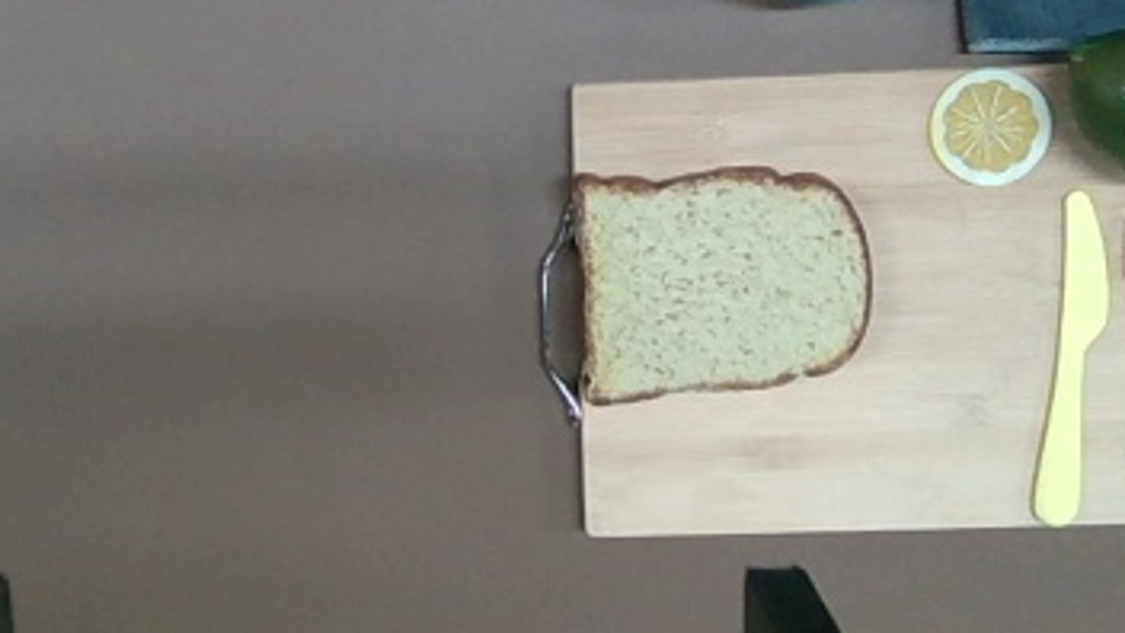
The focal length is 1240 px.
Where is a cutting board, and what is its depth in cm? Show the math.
Position in the image: (915, 436)
Endpoints: (903, 71), (914, 528)
Size in pixels = √((914 - 903)² + (528 - 71)²) = 457 px
Real size ≈ 23.6 cm
Depth = focal length × real size / size in pixels = 1240 × 23.6 / 457 = 64.0 cm
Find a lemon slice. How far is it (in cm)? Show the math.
Position in the image: (992, 119)
Endpoints: (931, 126), (1049, 126)
Size in pixels = 1049 - 931 = 118 px
Real size ≈ 5.8 cm
Depth = focal length × real size / size in pixels = 1240 × 5.8 / 118 = 60.9 cm
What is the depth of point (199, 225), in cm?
64.0
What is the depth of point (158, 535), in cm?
66.2
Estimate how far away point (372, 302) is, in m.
0.641
